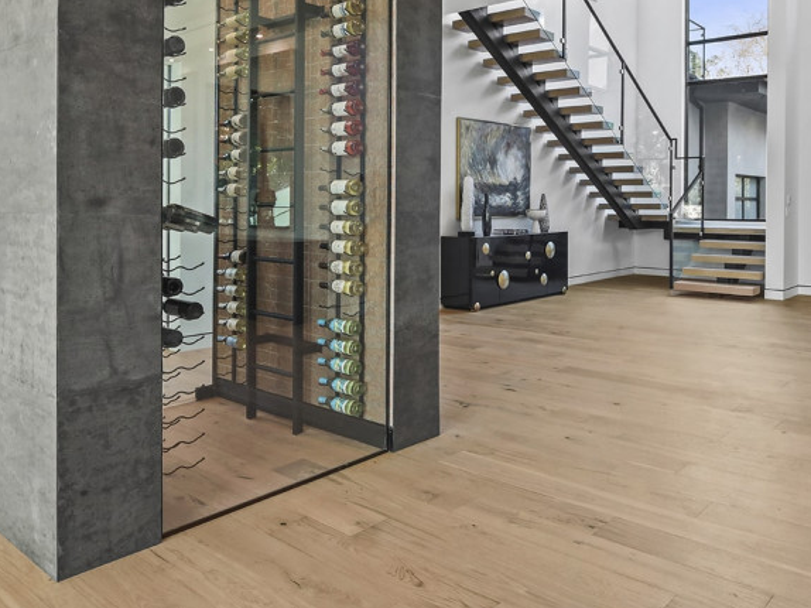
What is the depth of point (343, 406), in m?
3.207
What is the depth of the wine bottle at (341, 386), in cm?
319.9
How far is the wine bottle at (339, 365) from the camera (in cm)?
319.3
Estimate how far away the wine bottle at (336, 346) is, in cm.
317.8
